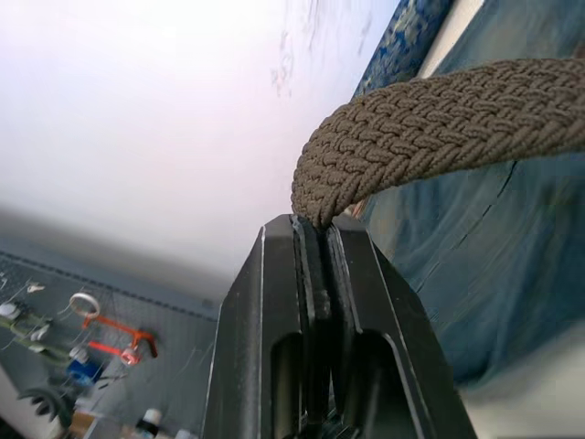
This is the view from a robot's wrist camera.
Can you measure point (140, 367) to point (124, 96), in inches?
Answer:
Roughly 30.0 inches.
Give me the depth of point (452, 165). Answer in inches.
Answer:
The camera is 2.9 inches from point (452, 165).
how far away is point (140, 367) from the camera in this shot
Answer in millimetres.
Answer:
Close to 1039 millimetres.
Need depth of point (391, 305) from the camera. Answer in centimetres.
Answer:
Looks like 6.3 centimetres.
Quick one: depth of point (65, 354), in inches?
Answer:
It's roughly 41.1 inches from the lens.
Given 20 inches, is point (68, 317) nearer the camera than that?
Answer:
no
